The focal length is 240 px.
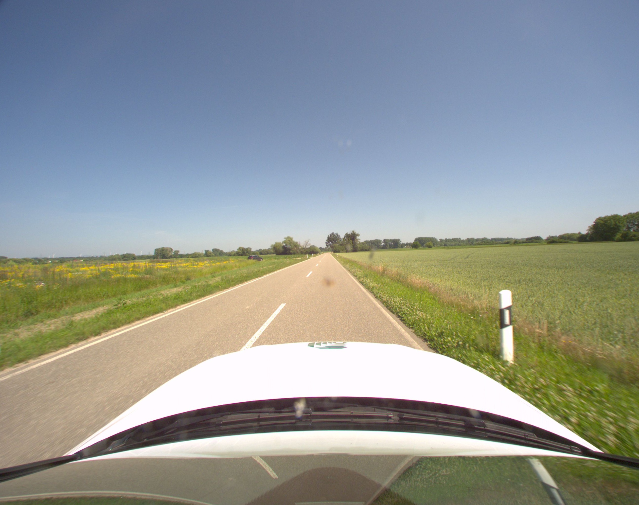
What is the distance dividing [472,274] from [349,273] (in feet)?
24.8

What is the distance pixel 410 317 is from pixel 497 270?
14987 millimetres

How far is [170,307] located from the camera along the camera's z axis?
6.91m

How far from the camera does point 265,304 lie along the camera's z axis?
23.5 ft

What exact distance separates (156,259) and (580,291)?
59.5 meters

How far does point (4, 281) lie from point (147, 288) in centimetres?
817

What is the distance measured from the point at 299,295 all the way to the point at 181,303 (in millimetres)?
3691

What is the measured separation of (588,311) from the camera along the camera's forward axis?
21.6ft

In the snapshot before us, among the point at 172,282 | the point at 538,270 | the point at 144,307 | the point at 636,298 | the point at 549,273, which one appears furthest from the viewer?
the point at 172,282

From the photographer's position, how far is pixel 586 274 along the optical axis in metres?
12.2

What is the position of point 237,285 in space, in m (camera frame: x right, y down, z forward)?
(-4.21, 1.66, 11.67)

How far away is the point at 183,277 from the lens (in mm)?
19683

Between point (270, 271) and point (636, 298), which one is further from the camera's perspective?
point (270, 271)

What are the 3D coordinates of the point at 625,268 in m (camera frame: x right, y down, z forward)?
(16.77, 0.98, 13.30)

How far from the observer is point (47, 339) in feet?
14.2

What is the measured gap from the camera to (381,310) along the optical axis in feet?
20.0

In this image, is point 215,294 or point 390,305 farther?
point 215,294

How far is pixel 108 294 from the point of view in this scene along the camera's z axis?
11852mm

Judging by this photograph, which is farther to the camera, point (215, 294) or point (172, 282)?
point (172, 282)

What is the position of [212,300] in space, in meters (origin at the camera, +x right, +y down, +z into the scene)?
(-3.68, 1.61, 7.93)

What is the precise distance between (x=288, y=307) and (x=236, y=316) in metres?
1.42

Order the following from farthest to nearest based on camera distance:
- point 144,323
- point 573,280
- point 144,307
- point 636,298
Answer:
point 573,280
point 636,298
point 144,307
point 144,323

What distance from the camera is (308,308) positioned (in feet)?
21.3
